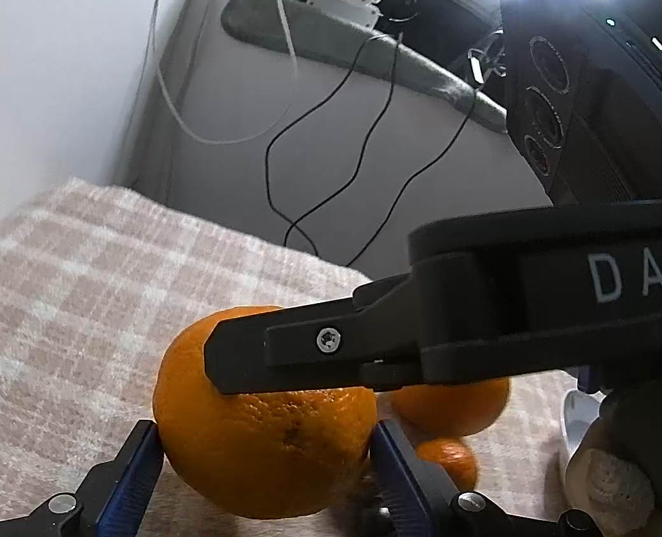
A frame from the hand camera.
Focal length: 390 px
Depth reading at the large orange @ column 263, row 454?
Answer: The large orange @ column 263, row 454 lies at roughly 8.9 centimeters from the camera.
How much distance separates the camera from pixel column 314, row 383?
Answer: Pixel column 314, row 383 sits 7.5 centimeters from the camera.
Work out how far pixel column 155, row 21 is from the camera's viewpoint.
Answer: The distance between the camera and pixel column 155, row 21 comes out to 33.9 centimeters.
